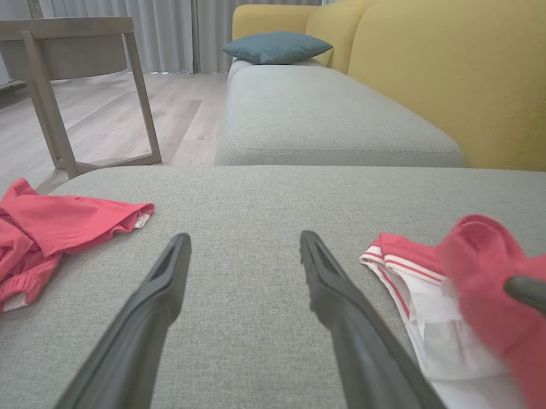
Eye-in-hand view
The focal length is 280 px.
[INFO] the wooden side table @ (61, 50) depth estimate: 72.2 centimetres
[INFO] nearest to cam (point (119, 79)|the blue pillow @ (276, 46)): the blue pillow @ (276, 46)
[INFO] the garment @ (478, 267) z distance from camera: 16.8 centimetres
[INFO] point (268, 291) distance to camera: 21.9 centimetres
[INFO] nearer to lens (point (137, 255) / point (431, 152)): point (137, 255)
